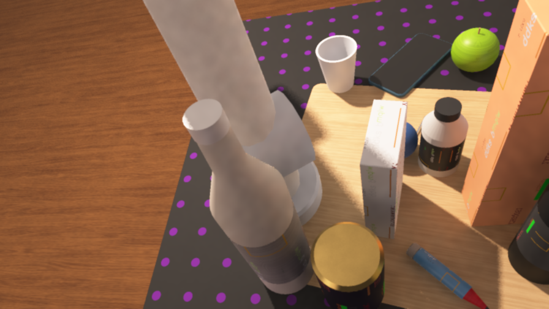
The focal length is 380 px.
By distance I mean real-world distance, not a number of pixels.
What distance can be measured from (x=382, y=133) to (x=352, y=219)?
0.561ft

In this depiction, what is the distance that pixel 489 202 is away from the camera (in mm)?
435

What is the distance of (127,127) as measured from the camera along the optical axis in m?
1.753

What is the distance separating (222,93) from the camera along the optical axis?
0.385 meters

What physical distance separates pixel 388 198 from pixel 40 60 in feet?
8.156

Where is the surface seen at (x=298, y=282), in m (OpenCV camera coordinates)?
(0.030, 0.156, 0.469)

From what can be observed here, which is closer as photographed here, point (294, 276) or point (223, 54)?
point (223, 54)

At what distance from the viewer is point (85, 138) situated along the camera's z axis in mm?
1773

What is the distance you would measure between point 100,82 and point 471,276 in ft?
6.563

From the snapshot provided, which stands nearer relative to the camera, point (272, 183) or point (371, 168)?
point (272, 183)

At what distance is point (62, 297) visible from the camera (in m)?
1.308

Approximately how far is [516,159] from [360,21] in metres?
0.497

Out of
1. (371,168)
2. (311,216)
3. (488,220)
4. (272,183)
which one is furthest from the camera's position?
(311,216)

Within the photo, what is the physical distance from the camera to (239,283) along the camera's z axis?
1.678ft

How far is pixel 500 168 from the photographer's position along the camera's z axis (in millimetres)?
382

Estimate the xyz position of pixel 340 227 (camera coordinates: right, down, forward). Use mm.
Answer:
(70, 77, 406)

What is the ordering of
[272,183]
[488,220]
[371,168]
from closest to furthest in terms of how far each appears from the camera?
[272,183] < [371,168] < [488,220]

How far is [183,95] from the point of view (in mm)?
1795

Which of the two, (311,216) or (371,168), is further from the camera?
(311,216)

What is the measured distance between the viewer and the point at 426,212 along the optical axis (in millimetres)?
510

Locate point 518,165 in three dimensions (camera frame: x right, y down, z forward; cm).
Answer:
(23.9, 1.0, 37.6)

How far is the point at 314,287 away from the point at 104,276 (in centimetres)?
107.6

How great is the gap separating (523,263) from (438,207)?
0.116 m
